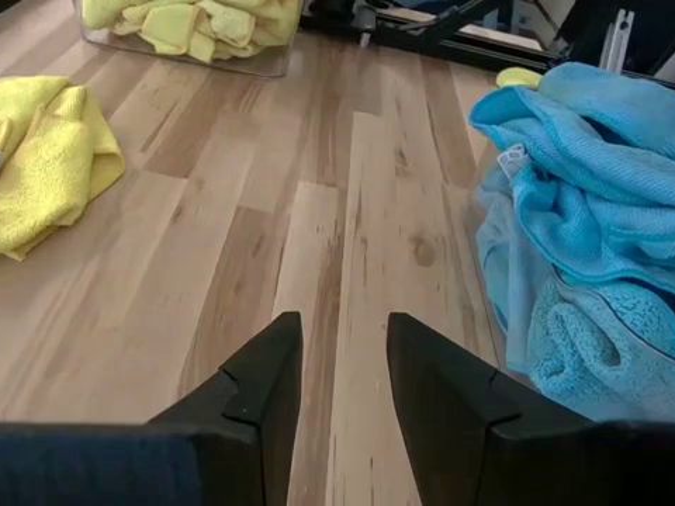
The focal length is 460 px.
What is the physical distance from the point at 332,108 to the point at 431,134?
4.38 inches

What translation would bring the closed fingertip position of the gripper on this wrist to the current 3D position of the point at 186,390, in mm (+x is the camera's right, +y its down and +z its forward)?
(-87, 56, 136)

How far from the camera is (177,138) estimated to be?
40.0cm

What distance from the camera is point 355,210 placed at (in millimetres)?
387

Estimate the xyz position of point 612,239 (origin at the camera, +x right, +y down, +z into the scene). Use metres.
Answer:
(0.145, -0.007, 0.250)

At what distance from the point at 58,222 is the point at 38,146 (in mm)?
67

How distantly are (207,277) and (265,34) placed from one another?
32.3 centimetres

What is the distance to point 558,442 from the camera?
4.7 cm

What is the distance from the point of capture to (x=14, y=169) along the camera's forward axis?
301 millimetres

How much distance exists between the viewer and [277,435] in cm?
7.0

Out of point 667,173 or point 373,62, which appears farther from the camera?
point 373,62

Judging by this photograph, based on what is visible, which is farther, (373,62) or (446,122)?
(373,62)

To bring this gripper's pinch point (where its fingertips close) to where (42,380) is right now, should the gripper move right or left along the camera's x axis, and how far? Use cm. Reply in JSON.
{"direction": "left", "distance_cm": 16.0}

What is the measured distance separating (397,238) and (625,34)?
0.477 m

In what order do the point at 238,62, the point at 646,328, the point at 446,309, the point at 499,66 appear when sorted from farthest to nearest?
the point at 499,66, the point at 238,62, the point at 446,309, the point at 646,328

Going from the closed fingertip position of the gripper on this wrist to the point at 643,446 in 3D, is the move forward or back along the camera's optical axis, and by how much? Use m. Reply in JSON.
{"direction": "back", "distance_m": 0.072}

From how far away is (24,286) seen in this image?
10.43 inches

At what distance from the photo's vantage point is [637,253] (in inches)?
9.85

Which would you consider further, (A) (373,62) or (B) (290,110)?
(A) (373,62)

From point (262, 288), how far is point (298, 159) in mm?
158

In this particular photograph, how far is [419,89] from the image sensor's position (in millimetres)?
582

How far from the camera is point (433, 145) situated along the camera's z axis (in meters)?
0.491

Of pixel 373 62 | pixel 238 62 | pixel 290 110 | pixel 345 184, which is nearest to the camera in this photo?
pixel 345 184

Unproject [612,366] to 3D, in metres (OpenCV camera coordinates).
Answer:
(0.142, 0.059, 0.242)

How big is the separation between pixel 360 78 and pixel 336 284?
34.2 cm

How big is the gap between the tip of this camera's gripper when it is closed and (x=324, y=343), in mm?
184

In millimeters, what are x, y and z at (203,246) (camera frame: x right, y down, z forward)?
(-96, -5, 320)
